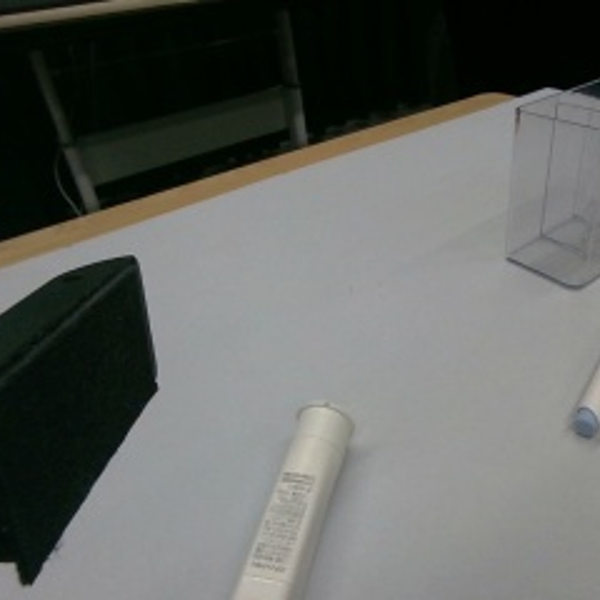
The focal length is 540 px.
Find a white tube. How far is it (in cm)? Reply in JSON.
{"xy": [278, 563], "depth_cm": 18.7}
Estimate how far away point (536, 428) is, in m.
0.25
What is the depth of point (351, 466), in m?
0.24
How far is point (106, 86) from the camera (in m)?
1.86
